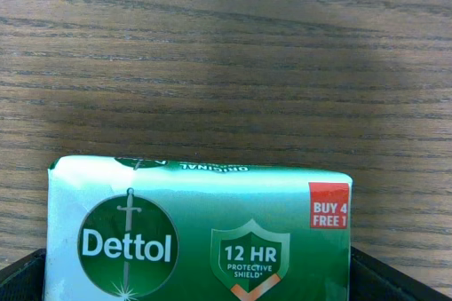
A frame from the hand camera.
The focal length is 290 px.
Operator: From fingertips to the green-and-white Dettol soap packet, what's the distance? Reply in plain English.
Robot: Roughly 2.2 centimeters.
